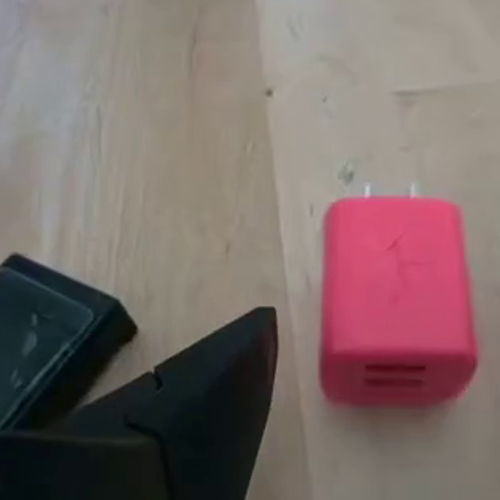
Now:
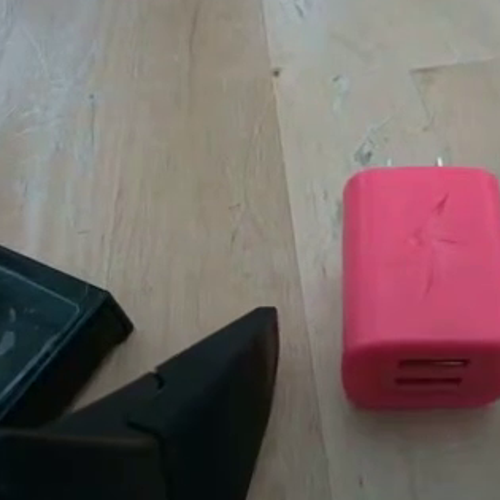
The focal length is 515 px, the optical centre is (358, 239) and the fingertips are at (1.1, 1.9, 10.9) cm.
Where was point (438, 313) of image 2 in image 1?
[402, 326]
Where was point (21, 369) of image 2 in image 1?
[43, 366]
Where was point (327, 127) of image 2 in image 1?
[315, 146]
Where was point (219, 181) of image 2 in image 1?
[216, 196]
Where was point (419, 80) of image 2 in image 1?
[400, 102]
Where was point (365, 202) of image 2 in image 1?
[343, 227]
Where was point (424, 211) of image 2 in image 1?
[394, 237]
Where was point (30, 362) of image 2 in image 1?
[51, 360]
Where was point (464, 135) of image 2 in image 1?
[439, 156]
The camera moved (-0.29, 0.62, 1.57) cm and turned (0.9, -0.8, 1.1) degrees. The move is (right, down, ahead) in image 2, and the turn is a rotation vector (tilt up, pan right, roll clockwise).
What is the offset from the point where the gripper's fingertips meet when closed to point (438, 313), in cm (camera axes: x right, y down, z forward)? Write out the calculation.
Same point in image 1: (402, 326)
Lens distortion: small
Corrected for the turn = (402, 326) rotated by (-0.9, 0.8, -1.1) degrees = (411, 334)
Shift in x = 411 - 438 = -27 px
Pixels from centre = 411 - 358 = 53 px
Depth = (focal length * move right - pixels from centre * move ahead) / shift = (515 * (-0.29) - 53 * 1.57) / (-27) = (-149.35 - 83.21) / (-27) = -232.56 / (-27) = 8.6 cm
Right of the camera = (x - centre x) * depth / focal length = (438 - 358) * 8.6 / 515 = 1.3 cm
Down from the camera = (y - centre y) * depth / focal length = (313 - 239) * 8.6 / 515 = 1.2 cm
Offset = (right, down, depth) - fingertips = (1.3, 1.2, 8.6) - (1.1, 1.9, 10.9) = (0.2, -0.7, -2.3) cm
Would closing now pinch that exact spot? maybe
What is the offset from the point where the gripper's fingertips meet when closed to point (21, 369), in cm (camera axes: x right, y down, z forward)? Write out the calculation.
Same point in image 1: (43, 366)
Lens distortion: small
Corrected for the turn = (43, 366) rotated by (-0.9, 0.8, -1.1) degrees = (54, 379)
Shift in x = 54 - 21 = 33 px
Pixels from centre = 54 - 358 = -304 px
Depth = (focal length * move right - pixels from centre * move ahead) / shift = (515 * (-0.29) - (-304) * 1.57) / 33 = (-149.35 - (-477.28)) / 33 = 327.93 / 33 = 9.9 cm
Right of the camera = (x - centre x) * depth / focal length = (21 - 358) * 9.9 / 515 = -6.5 cm
Down from the camera = (y - centre y) * depth / focal length = (369 - 239) * 9.9 / 515 = 2.5 cm
Offset = (right, down, depth) - fingertips = (-6.5, 2.5, 9.9) - (1.1, 1.9, 10.9) = (-7.6, 0.6, -1.0) cm
Would closing now pinch that exact spot? no
